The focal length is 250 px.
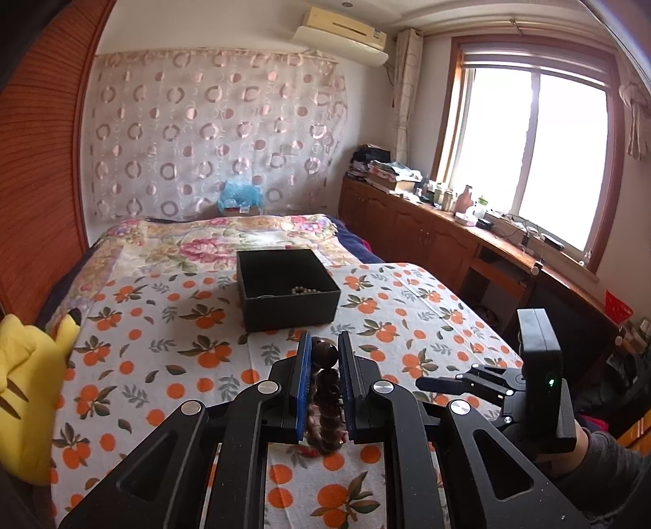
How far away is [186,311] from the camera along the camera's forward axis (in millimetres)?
319

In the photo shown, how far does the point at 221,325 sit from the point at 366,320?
21.3 centimetres

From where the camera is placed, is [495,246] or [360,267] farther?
[495,246]

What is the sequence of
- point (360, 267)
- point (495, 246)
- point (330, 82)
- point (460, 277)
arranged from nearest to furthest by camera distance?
1. point (360, 267)
2. point (495, 246)
3. point (460, 277)
4. point (330, 82)

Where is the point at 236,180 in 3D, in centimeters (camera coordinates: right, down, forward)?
(-76.2, -82.7, 193.7)

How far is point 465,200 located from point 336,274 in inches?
56.98

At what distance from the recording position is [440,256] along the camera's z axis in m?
1.47

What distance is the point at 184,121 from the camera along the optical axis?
145.0 cm

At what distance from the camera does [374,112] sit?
6.754ft

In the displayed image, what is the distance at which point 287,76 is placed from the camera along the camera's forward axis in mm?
1581

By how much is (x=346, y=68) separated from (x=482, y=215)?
1.76 m

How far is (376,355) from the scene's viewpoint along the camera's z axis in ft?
1.04

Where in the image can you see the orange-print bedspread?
(171, 346)

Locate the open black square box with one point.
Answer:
[287,289]

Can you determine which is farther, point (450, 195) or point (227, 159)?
point (227, 159)

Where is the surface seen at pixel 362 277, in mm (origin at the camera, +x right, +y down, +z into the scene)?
(73, 0, 491)

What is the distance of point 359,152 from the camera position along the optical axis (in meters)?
2.16

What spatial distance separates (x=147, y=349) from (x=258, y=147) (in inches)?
80.04

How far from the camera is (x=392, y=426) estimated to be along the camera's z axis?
6.1 centimetres
